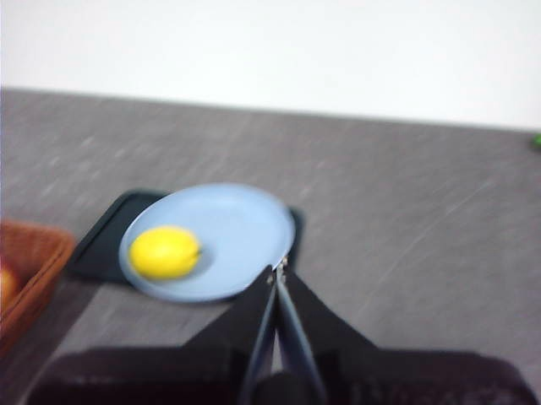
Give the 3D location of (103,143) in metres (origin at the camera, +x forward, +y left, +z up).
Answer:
(0.699, 0.317, 0.107)

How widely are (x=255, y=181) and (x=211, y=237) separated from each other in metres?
0.151

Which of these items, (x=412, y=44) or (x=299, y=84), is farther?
(x=299, y=84)

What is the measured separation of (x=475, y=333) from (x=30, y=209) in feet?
1.923

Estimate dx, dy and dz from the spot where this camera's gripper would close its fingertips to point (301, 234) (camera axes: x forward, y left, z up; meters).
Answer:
(0.375, -0.032, -0.018)

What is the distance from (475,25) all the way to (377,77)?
0.181 metres

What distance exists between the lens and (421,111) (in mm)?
770

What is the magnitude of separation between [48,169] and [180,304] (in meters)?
0.380

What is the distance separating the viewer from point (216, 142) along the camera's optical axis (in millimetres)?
705

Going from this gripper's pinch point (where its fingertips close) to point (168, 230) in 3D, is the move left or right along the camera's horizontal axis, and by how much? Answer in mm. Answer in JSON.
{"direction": "left", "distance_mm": 118}

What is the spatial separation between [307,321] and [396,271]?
1.294 ft

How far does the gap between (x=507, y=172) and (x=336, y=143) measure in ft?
0.935

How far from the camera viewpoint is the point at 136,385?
0.053m

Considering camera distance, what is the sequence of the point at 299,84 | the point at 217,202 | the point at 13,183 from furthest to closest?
the point at 299,84
the point at 13,183
the point at 217,202

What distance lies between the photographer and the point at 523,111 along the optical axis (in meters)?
0.734

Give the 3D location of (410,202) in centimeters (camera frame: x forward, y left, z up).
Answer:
(56.6, -19.7, -0.1)

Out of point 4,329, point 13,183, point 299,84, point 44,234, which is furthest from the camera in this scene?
point 299,84

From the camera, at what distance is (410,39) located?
0.694m

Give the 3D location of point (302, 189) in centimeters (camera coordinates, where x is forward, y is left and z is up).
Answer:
(59.1, -3.9, 1.9)

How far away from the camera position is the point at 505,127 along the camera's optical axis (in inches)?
29.79

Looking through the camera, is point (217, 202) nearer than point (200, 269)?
No

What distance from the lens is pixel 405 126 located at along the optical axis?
29.99 inches

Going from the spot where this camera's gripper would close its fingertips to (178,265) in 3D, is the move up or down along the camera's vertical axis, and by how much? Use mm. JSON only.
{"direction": "down", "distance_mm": 42}

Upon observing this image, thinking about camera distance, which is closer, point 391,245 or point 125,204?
point 391,245

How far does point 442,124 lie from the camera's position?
2.514 feet

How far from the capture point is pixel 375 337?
0.385 m

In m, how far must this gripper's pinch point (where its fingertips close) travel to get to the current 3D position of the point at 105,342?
0.319
